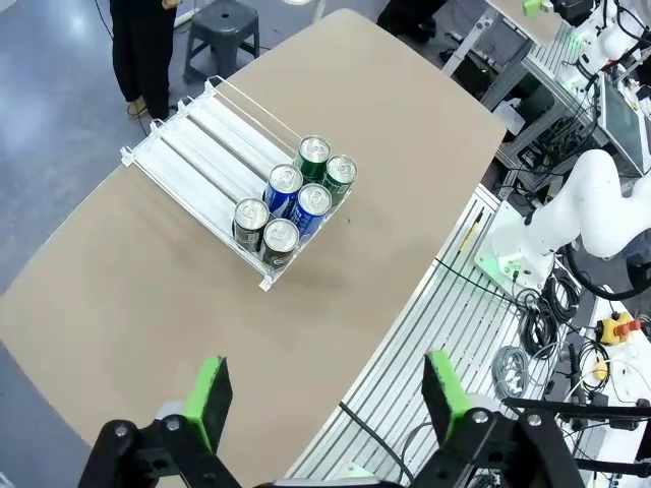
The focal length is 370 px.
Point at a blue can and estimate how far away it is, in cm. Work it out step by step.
Position in the image: (312, 205)
Opposite edges: (296, 201), (322, 217)
Size in pixels = √((322 − 296)² + (217 − 201)²) = 31 px
Real size ≈ 4.6 cm
Distance = focal length × real size / size in pixels = 370 × 4.6 / 31 = 54.9 cm
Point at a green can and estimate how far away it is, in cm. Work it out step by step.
Position in the image: (312, 155)
Opposite edges: (297, 155), (326, 164)
Size in pixels = √((326 − 297)² + (164 − 155)²) = 30 px
Real size ≈ 4.8 cm
Distance = focal length × real size / size in pixels = 370 × 4.8 / 30 = 59.2 cm
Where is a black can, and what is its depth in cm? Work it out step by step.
Position in the image: (281, 233)
Opposite edges: (264, 238), (295, 249)
Size in pixels = √((295 − 264)² + (249 − 238)²) = 33 px
Real size ≈ 4.9 cm
Distance = focal length × real size / size in pixels = 370 × 4.9 / 33 = 54.9 cm
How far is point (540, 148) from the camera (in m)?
1.845
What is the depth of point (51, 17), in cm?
163.0
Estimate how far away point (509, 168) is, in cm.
200.2
